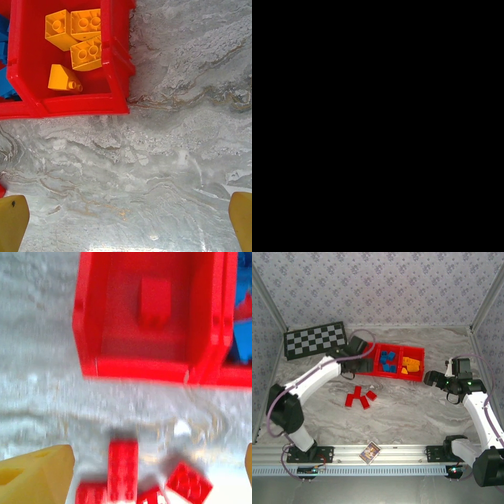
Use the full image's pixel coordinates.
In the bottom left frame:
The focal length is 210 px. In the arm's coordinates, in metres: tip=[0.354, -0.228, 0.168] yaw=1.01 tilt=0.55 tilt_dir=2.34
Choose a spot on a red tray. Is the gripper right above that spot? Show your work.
Red tray: pixel (143, 365)
Spot straight below the gripper: (140, 418)
Error right in the picture ≈ 0.000 m
Error up in the picture ≈ 0.056 m
Picture right, in the arm's axes = (cos(yaw), sin(yaw)) = (cos(1.01), sin(1.01)) = (0.532, 0.847)
Picture up, in the arm's axes = (-sin(yaw), cos(yaw)) = (-0.847, 0.532)
Move = error right * picture right + error up * picture up = 0.000 * (0.532, 0.847) + 0.056 * (-0.847, 0.532) = (-0.047, 0.030) m
New position = tip + move = (0.354, -0.228) + (-0.047, 0.030) = (0.307, -0.198) m
Length of the move = sqrt((-0.047)^2 + 0.030^2) = 0.056 m
Lined up (within 0.02 m)? 0.056 >= 0.02, so no
